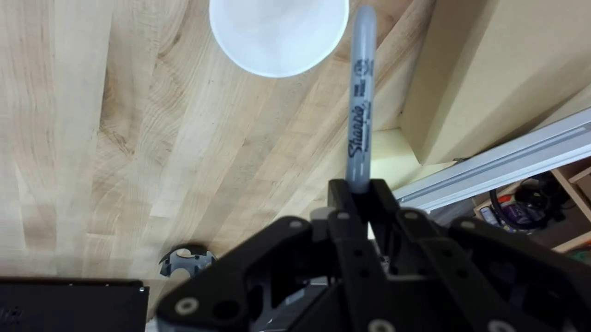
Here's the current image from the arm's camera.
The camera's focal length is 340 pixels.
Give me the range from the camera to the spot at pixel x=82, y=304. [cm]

71 cm

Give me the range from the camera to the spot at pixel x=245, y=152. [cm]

49 cm

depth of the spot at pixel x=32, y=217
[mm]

527 mm

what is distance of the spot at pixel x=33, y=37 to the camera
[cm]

31 cm

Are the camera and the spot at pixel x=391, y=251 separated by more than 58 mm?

yes

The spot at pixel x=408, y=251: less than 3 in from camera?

no

